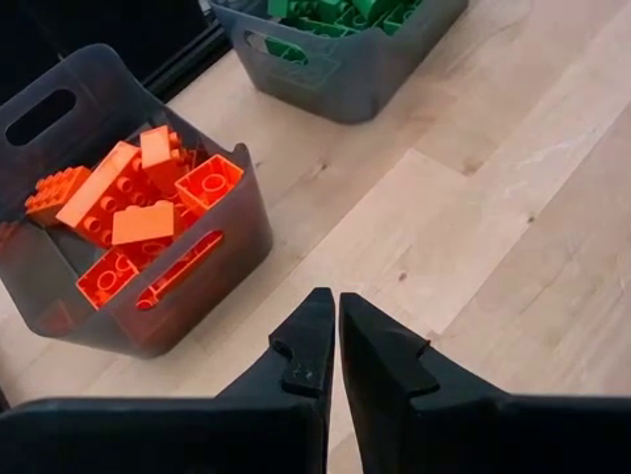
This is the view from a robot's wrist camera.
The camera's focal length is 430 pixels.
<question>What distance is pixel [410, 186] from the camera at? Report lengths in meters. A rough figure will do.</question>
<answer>That's 0.29 m.</answer>
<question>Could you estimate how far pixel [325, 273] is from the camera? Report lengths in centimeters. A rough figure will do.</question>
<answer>27 cm or so.</answer>
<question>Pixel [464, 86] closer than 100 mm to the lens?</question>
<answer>No</answer>
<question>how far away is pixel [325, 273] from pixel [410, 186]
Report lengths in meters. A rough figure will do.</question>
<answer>roughly 0.08 m</answer>
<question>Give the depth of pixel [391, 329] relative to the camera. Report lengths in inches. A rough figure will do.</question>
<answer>About 3 in.</answer>
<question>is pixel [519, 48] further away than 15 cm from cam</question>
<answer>Yes</answer>
